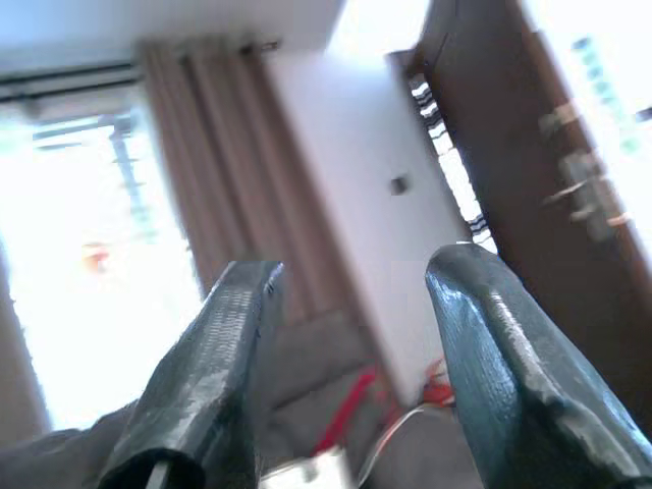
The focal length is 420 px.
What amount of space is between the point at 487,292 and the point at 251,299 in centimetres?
4.2

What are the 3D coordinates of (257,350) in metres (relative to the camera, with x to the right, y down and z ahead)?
(-0.012, 0.017, 0.067)

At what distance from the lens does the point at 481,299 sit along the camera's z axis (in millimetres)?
72

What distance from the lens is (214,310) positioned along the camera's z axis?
0.071 metres

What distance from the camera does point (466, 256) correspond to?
8.7 centimetres

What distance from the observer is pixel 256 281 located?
79mm

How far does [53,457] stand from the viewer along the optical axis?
82.7cm

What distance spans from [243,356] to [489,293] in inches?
1.69

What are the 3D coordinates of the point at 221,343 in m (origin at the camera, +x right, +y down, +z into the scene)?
(-0.017, 0.016, 0.064)

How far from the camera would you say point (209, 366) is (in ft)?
0.200

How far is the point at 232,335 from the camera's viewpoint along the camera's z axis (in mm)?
66

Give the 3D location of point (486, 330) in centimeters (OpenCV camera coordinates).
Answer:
(2.6, 1.4, 6.9)

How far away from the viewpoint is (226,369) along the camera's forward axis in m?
0.061

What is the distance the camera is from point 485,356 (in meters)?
0.069
